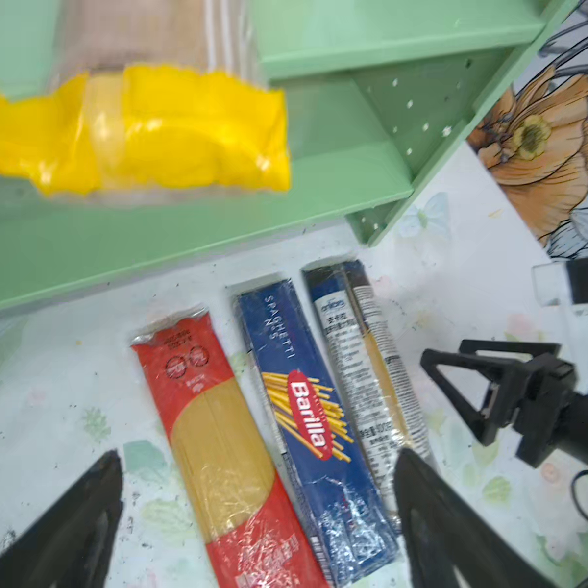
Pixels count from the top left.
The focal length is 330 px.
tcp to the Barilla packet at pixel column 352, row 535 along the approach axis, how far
0.108 m forward.
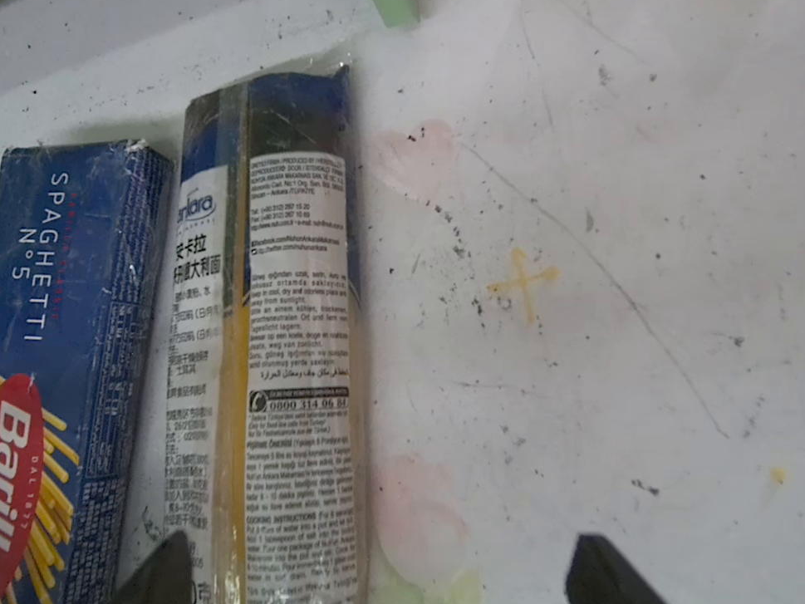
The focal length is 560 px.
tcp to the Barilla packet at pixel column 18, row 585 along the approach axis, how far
0.072 m forward.
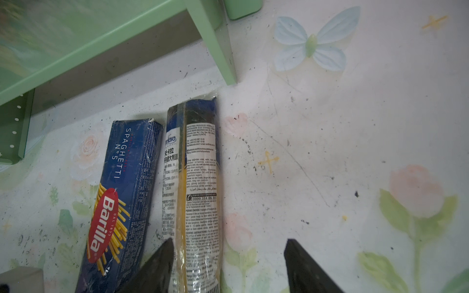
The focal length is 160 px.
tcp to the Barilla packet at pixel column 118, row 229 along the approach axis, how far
0.084 m forward.
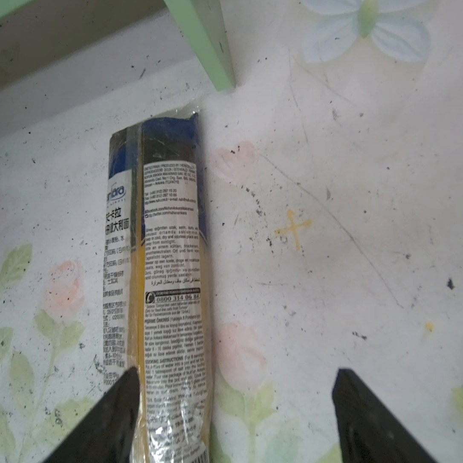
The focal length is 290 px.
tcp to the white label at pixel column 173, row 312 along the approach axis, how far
0.072 m forward.
